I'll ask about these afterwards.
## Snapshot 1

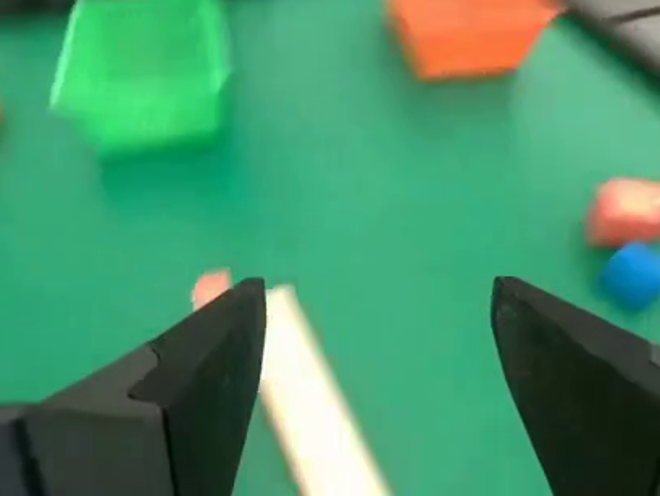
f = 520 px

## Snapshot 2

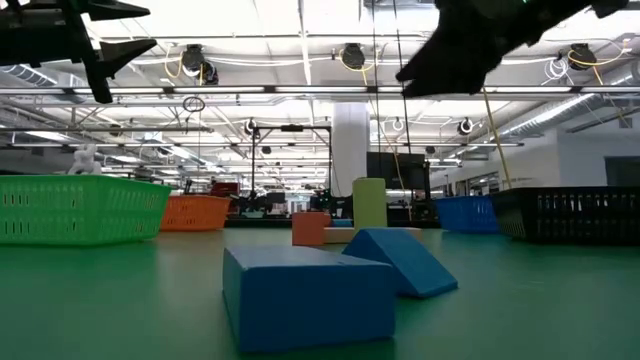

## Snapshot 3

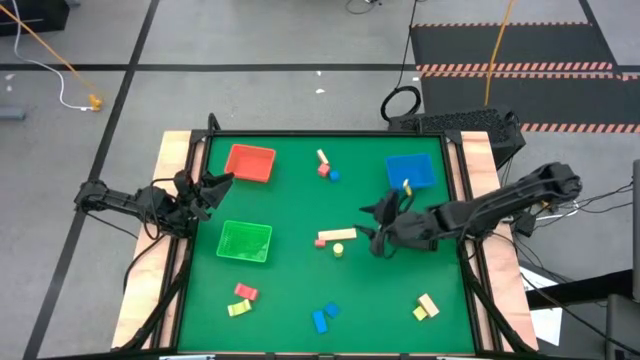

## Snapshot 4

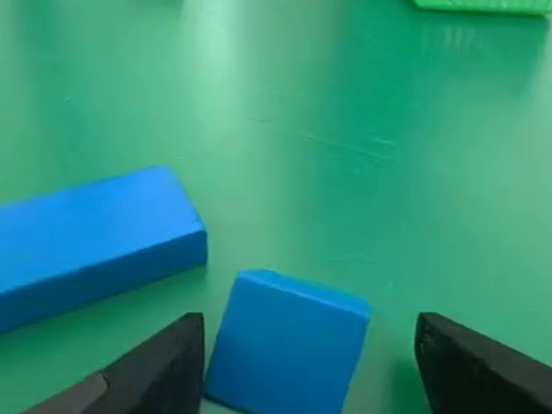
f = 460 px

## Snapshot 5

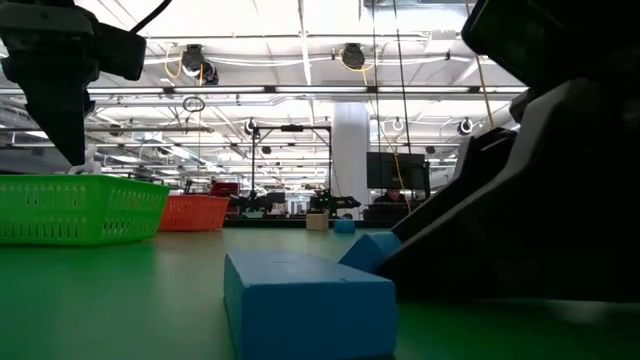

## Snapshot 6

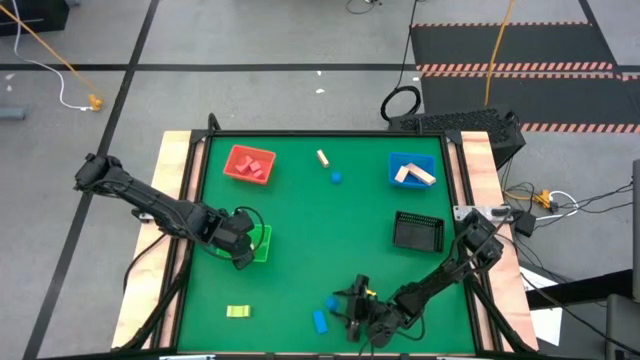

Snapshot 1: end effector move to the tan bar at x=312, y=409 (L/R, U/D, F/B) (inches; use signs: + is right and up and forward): -0.7, -4.8, 4.0
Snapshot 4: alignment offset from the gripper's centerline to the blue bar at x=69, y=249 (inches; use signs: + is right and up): -2.2, 0.7
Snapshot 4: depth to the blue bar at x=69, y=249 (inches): 4.1
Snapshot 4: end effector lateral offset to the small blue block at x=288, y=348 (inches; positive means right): -0.2
